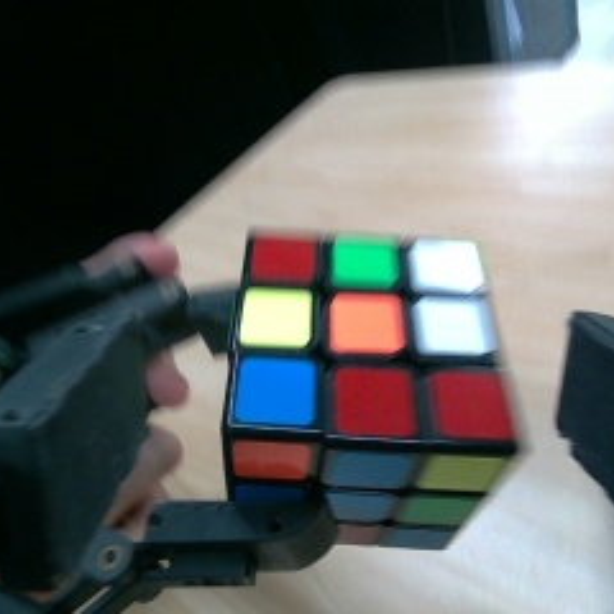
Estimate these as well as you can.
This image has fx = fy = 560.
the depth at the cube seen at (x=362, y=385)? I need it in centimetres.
About 10.6 centimetres
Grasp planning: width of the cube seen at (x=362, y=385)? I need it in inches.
About 2.1 inches
